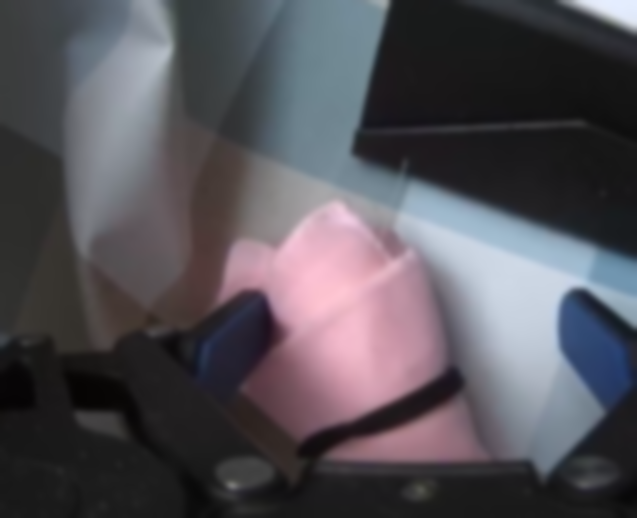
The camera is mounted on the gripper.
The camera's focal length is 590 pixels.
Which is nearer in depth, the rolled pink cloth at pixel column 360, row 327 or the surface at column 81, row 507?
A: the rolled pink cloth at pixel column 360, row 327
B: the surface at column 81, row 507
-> B
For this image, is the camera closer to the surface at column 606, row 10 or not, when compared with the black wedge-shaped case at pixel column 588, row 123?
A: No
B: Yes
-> A
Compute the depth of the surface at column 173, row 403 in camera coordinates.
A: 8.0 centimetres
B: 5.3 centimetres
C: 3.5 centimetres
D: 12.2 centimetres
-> A
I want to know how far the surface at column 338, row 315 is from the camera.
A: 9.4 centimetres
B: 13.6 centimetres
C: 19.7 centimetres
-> B
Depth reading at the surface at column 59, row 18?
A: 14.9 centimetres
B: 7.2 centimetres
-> A
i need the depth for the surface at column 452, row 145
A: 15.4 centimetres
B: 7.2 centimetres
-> A
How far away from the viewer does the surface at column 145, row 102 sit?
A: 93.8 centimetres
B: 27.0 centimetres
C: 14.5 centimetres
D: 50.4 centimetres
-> C
